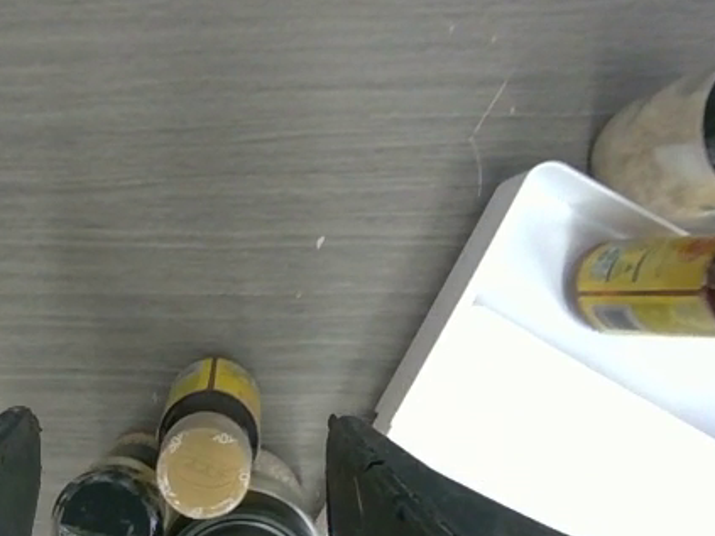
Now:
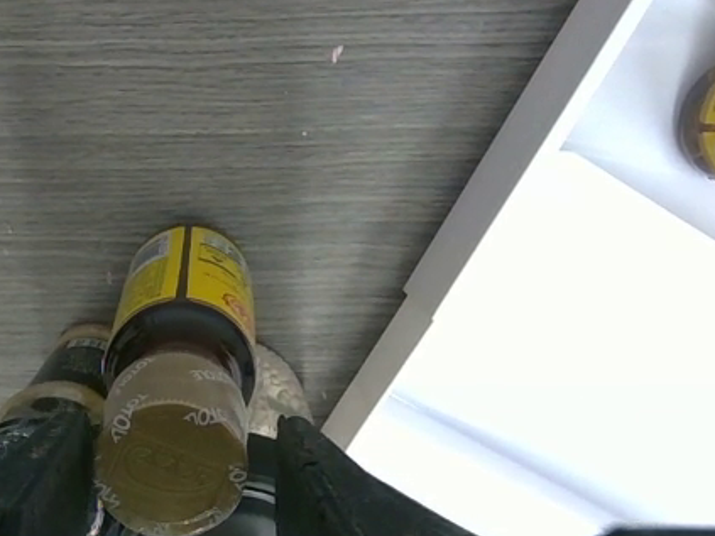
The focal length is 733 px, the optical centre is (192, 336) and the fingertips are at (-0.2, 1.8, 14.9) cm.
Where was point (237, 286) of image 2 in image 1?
[250, 393]
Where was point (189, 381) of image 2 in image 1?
[213, 423]
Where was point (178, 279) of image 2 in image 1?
[208, 380]
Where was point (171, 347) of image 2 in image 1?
[203, 411]
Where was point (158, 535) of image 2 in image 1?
[193, 519]
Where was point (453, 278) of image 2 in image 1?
[404, 393]
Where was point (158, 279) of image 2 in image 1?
[193, 382]
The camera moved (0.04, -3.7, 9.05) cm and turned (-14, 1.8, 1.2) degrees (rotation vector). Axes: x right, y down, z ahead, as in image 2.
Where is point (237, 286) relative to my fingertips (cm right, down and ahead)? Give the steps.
Same point in image 1: (250, 393)
Lens distortion: small
With the camera's turn undone = (250, 393) rotated by (14, -1.8, -1.2) degrees = (227, 212)
Parallax in y = 212 − 286 = -74 px
Pixels from centre = 212 − 336 = -124 px
Depth = (focal length × move down − pixels from centre × move ahead) ÷ parallax = (733 × (-3.7) − (-124) × 9.05) ÷ (-74) = (-2712.1 − (-1122.2)) ÷ (-74) = -1589.9 ÷ (-74) = 21.5 cm
Right of the camera = (x − centre x) × depth ÷ focal length = (237 − 192) × 21.5 ÷ 733 = 1.3 cm
Down from the camera = (y − centre y) × depth ÷ focal length = (286 − 336) × 21.5 ÷ 733 = -1.5 cm
From the fingertips = (right, down, depth) − fingertips = (1.3, -1.5, 21.5) − (-0.2, 1.8, 14.9) = (1.5, -3.3, 6.6) cm
Is that point where the fingertips would close? no
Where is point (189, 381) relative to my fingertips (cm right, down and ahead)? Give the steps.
Same point in image 1: (213, 423)
Lens distortion: small
With the camera's turn undone = (213, 423) rotated by (14, -1.8, -1.2) degrees = (190, 243)
Parallax in y = 243 − 381 = -138 px
Pixels from centre = 243 − 336 = -93 px
Depth = (focal length × move down − pixels from centre × move ahead) ÷ parallax = (733 × (-3.7) − (-93) × 9.05) ÷ (-138) = (-2712.1 − (-841.65)) ÷ (-138) = -1870.45 ÷ (-138) = 13.6 cm
Right of the camera = (x − centre x) × depth ÷ focal length = (189 − 192) × 13.6 ÷ 733 = -0.1 cm
Down from the camera = (y − centre y) × depth ÷ focal length = (381 − 336) × 13.6 ÷ 733 = 0.8 cm
From the fingertips = (right, down, depth) − fingertips = (-0.1, 0.8, 13.6) − (-0.2, 1.8, 14.9) = (0.1, -1.0, -1.3) cm
Is that point where the fingertips would close? maybe
